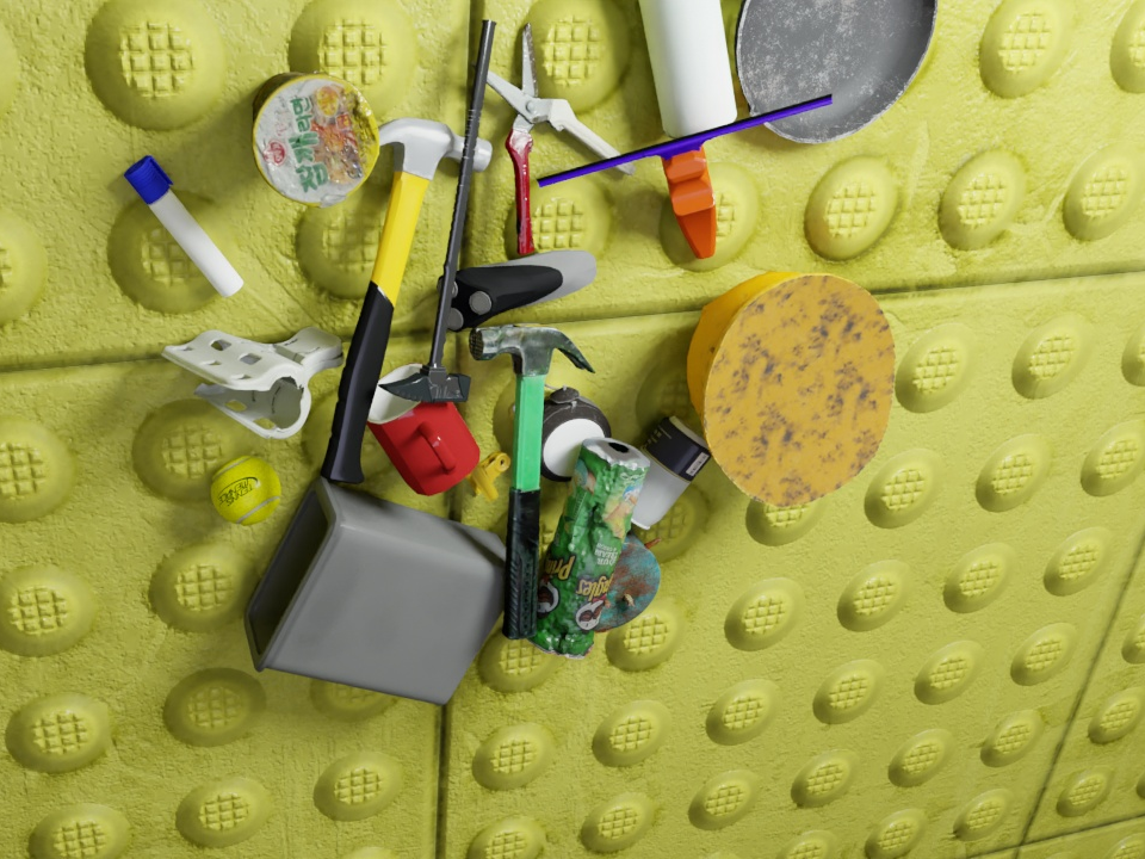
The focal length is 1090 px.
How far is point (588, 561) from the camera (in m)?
1.075
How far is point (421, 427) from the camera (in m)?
0.997
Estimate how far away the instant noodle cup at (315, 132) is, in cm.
87.4
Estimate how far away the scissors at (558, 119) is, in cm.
97.9
